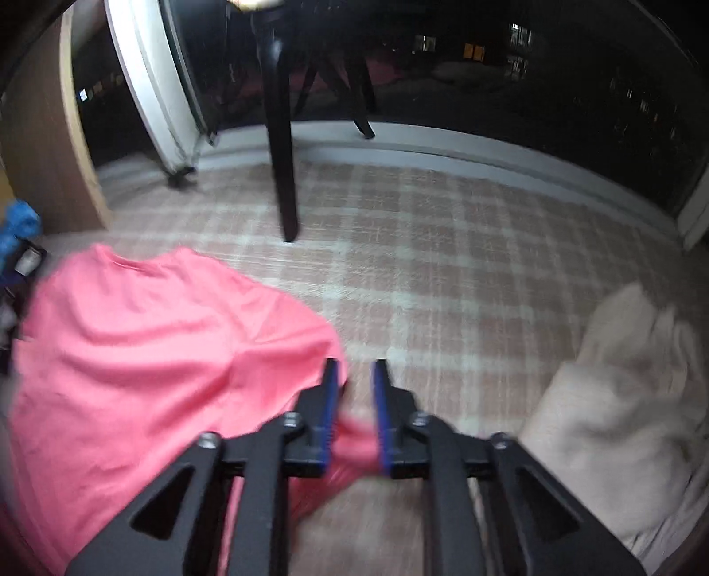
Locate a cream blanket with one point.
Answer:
[621,399]

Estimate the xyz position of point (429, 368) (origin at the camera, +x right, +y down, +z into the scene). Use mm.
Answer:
(47, 47, 166)

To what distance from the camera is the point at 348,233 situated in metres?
0.227

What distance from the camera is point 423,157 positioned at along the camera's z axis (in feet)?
0.907

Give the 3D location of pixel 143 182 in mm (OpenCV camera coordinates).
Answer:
(-341, -181, 320)

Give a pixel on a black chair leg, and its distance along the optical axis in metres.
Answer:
(284,168), 0.190 metres

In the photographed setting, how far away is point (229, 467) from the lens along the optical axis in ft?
0.212

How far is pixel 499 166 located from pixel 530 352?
0.217 meters

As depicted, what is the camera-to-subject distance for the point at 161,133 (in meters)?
0.260

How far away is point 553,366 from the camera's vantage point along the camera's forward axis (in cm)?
15.3

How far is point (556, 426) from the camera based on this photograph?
0.096 metres

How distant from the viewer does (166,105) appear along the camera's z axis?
24.1 centimetres

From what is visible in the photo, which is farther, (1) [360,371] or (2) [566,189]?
(2) [566,189]

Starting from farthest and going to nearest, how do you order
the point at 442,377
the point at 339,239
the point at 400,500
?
1. the point at 339,239
2. the point at 442,377
3. the point at 400,500

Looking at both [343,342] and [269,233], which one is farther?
[269,233]

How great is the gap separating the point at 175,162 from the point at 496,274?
16.89 inches

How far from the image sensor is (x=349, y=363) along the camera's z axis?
171 millimetres

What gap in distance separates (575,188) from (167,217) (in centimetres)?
50.1

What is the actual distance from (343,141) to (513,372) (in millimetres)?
294
